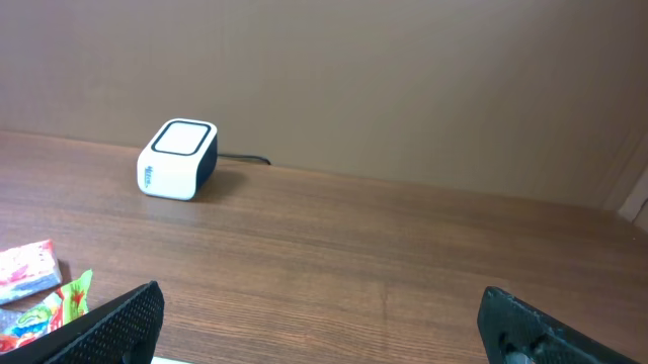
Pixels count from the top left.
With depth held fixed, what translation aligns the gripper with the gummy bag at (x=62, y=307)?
Left by 21 cm, down by 13 cm.
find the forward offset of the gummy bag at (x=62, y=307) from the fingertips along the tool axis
12 cm.
